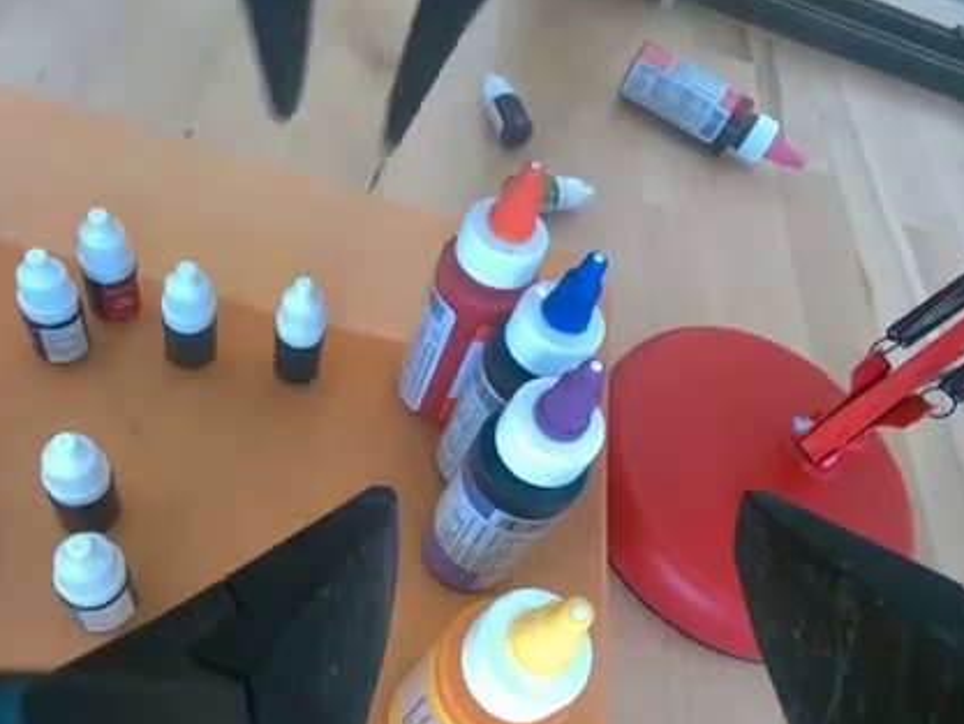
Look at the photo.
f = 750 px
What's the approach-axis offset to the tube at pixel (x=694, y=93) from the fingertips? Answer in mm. Around 381 mm.
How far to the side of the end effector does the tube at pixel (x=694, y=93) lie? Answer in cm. Right 10.8 cm.
